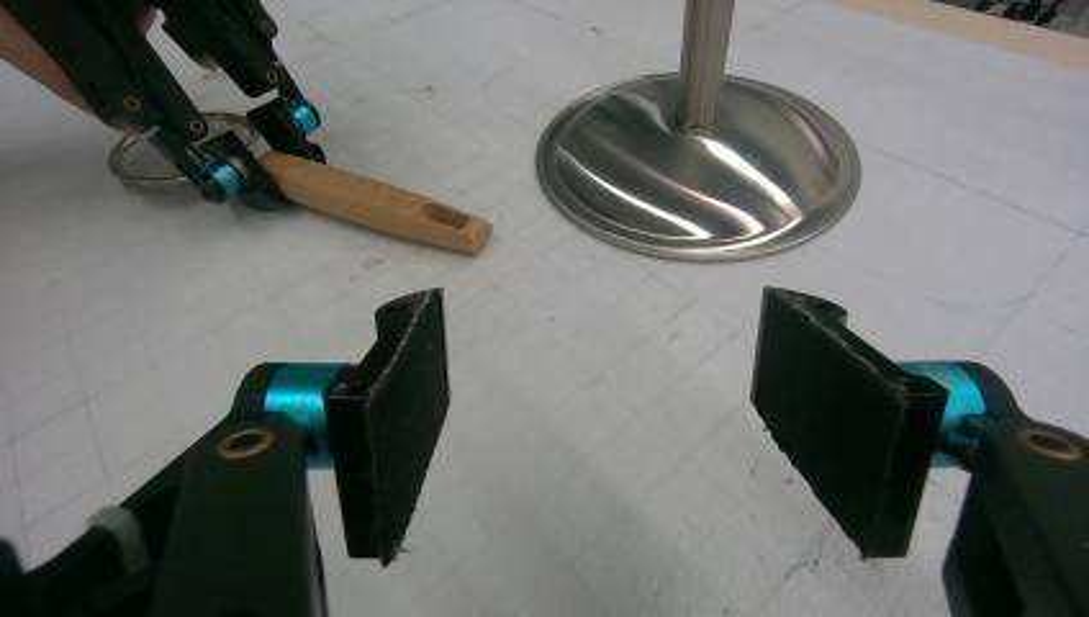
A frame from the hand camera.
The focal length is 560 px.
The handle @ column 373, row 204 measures 20 mm across.
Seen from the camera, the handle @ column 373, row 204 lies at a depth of 235 mm.
